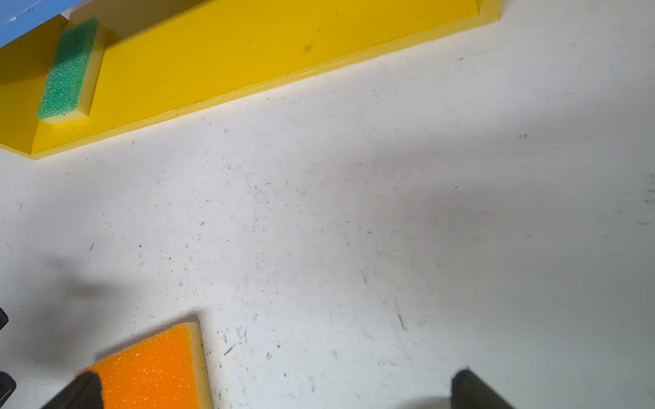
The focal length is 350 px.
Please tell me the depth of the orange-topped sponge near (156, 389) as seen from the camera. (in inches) 9.4 inches
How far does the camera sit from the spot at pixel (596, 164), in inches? 8.1 inches
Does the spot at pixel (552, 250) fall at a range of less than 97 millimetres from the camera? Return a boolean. false
